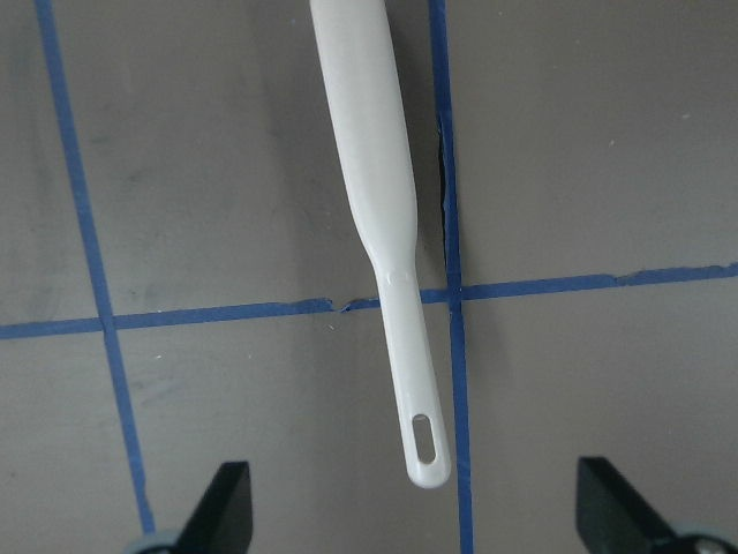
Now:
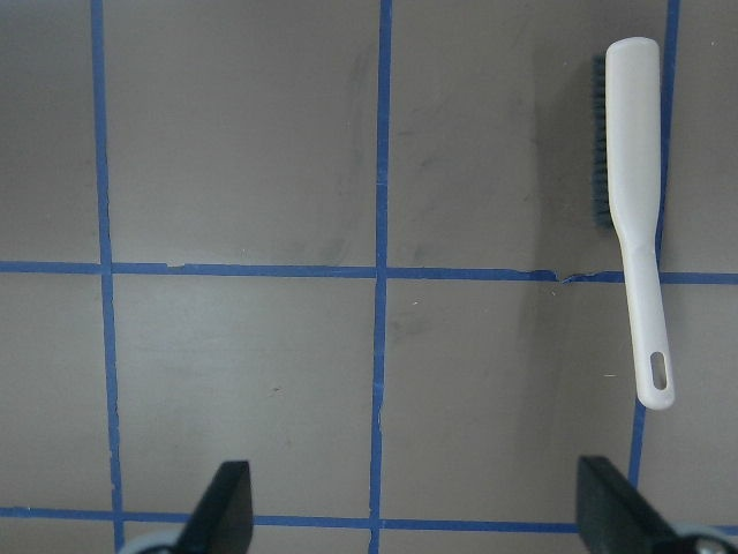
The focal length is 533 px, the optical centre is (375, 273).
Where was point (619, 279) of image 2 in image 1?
hidden
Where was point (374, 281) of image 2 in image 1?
[101, 334]
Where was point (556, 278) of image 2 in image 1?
[331, 308]
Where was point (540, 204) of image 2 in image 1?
[294, 216]
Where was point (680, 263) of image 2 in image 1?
[487, 272]
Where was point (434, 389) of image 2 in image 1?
[203, 457]
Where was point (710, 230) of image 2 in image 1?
[522, 225]
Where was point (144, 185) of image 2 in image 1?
out of view
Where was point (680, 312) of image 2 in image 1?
[497, 333]
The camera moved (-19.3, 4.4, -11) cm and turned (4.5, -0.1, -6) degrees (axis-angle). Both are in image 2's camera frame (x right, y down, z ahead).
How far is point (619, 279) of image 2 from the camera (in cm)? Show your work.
In image 1: hidden, so can't triangulate
Depth: about 47.0 cm
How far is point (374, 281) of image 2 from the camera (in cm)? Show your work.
In image 1: (101, 334)
Lens distortion: small
Corrected for the turn = (101, 334) rotated by (-4.5, 0.1, 6) degrees = (92, 347)
Disparity in x = 92 - 374 = -282 px
Pixels from centre = 92 - 375 = -283 px
Depth = (focal length * move right - pixels from centre * move ahead) / disparity = (533 * (-19.3) - (-283) * (-11)) / (-282) = (-10286.9 - 3113) / (-282) = -13399.9 / (-282) = 47.5 cm
